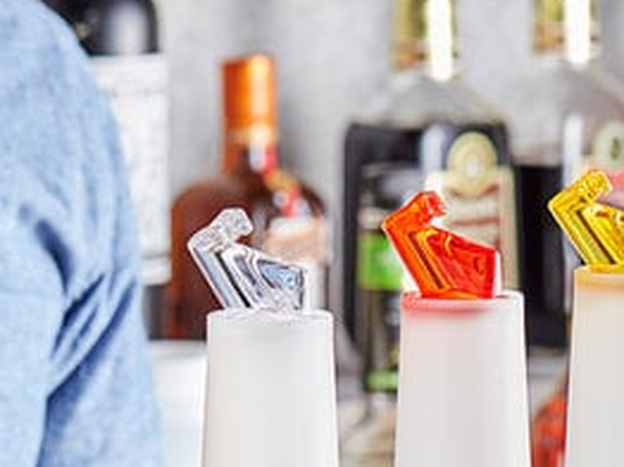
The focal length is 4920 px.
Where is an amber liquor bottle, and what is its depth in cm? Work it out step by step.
Pixel: (248, 191)
Edge pixels: (201, 337), (272, 60)
Span in the image = sqrt((272 - 201)^2 + (337 - 60)^2) = 286 px
Physical span: about 15.2 cm
Depth = focal length * physical span / span in the image = 4920 * 15.2 / 286 = 261.5 cm
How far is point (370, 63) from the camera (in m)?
2.826
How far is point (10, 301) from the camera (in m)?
2.139
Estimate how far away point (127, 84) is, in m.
2.504
